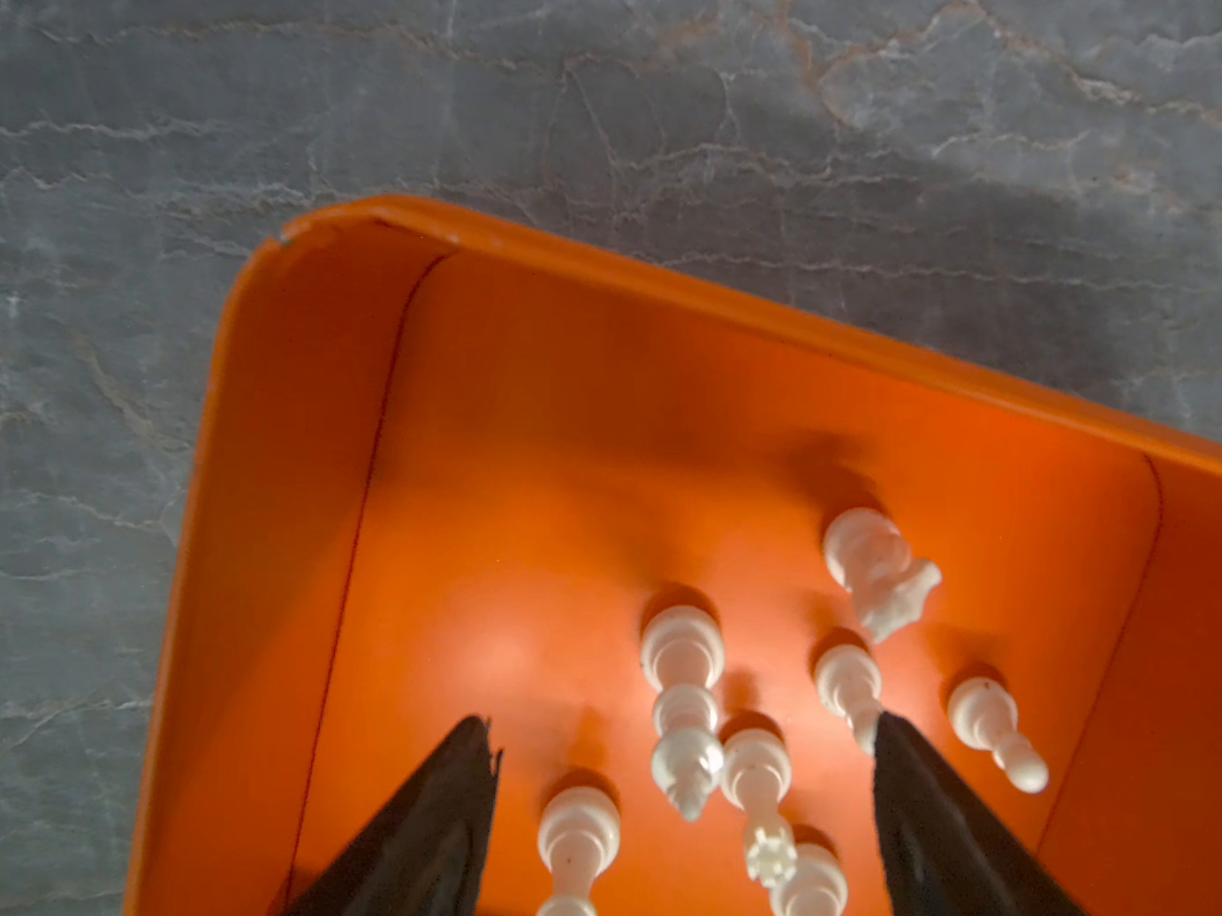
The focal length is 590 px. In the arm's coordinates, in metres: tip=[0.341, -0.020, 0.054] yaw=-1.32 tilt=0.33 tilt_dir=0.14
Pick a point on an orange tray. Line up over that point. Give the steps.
Orange tray: at (524, 434)
Spot straight below the gripper: (673, 619)
Error right in the image: about -0.034 m
Error up in the image: about 0.039 m
Image right, in the arm's axes = (cos(yaw), sin(yaw)) = (cos(-1.32), sin(-1.32)) = (0.248, -0.969)
Image up, in the arm's axes = (-sin(yaw), cos(yaw)) = (0.969, 0.248)
Move = error right * image right + error up * image up = -0.034 * (0.248, -0.969) + 0.039 * (0.969, 0.248) = (0.029, 0.043) m
Target = tip + move = (0.341, -0.020) + (0.029, 0.043) = (0.370, 0.023) m
Length of the move = sqrt(0.029^2 + 0.043^2) = 0.052 m
Lined up to begin with (within 0.02 m)? 0.052 >= 0.02, so no
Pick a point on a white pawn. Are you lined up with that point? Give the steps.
White pawn: at (983, 714)
Spot straight below the gripper: (673, 619)
Error right in the image: about 0.072 m
Error up in the image: about -0.022 m
Image right, in the arm's axes = (cos(yaw), sin(yaw)) = (cos(-1.32), sin(-1.32)) = (0.248, -0.969)
Image up, in the arm's axes = (-sin(yaw), cos(yaw)) = (0.969, 0.248)
Move = error right * image right + error up * image up = 0.072 * (0.248, -0.969) + (-0.022) * (0.969, 0.248) = (-0.003, -0.075) m
Target = tip + move = (0.341, -0.020) + (-0.003, -0.075) = (0.338, -0.095) m
Length of the move = sqrt((-0.003)^2 + (-0.075)^2) = 0.075 m
Lined up (within 0.02 m)? 0.075 >= 0.02, so no
